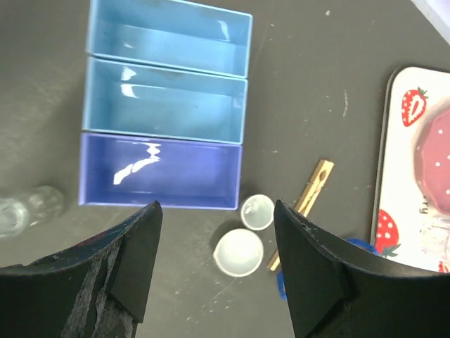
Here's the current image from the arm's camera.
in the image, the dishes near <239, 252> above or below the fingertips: below
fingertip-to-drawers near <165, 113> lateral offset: left by 73 mm
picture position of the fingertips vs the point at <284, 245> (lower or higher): higher
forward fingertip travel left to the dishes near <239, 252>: 77 mm
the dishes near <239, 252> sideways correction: right by 24 mm
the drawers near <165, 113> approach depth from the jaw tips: 211 mm
